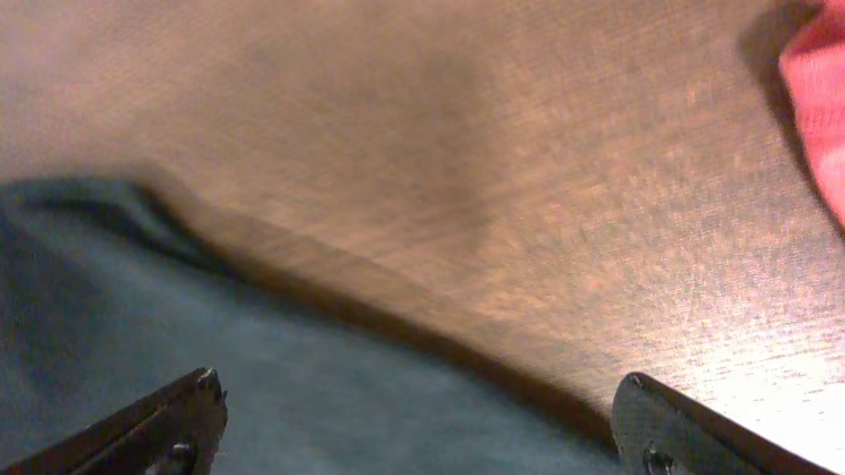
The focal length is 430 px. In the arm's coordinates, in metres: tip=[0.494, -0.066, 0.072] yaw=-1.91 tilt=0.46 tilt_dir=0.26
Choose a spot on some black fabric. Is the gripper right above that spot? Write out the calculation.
Black fabric: pixel (127, 309)
Where the gripper would land: (470, 316)
Gap right in the picture ≈ -0.171 m
Gap up in the picture ≈ -0.009 m
Picture right, in the arm's axes = (cos(yaw), sin(yaw)) = (cos(-1.91), sin(-1.91)) = (-0.333, -0.943)
Picture up, in the arm's axes = (-sin(yaw), cos(yaw)) = (0.943, -0.333)
Move = gap right × picture right + gap up × picture up = -0.171 × (-0.333, -0.943) + (-0.009) × (0.943, -0.333) = (0.048, 0.164) m
Goal = tip + move = (0.494, -0.066) + (0.048, 0.164) = (0.542, 0.098) m
Distance to move = √(0.048² + 0.164²) = 0.171 m
Lined up (within 0.02 m)? 0.171 ≥ 0.02, so no
